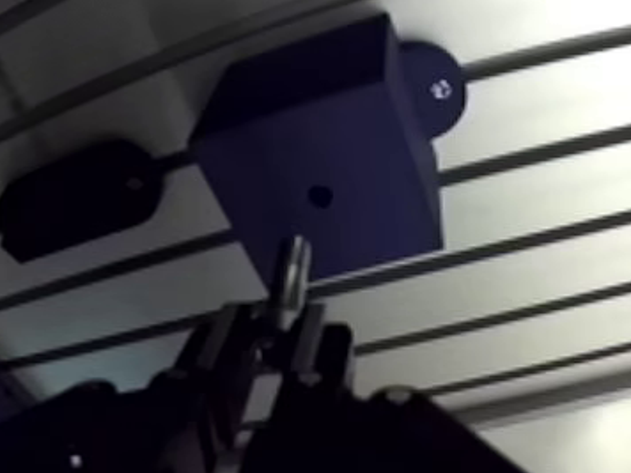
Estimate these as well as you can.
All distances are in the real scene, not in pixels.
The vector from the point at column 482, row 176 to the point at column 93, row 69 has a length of 0.19 m.
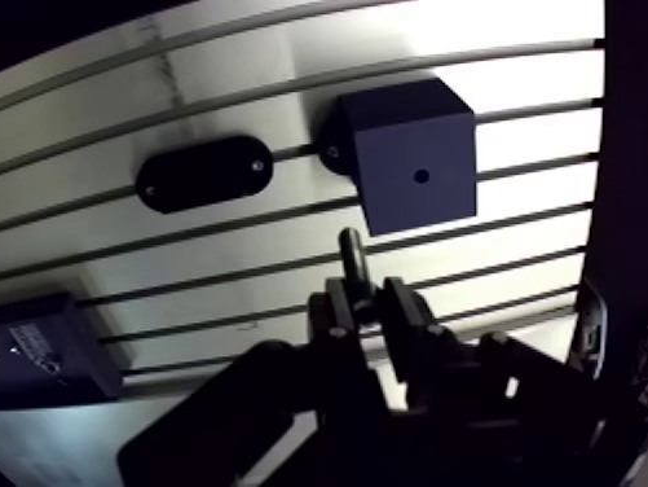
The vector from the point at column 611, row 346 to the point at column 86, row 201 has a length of 2.37 m.
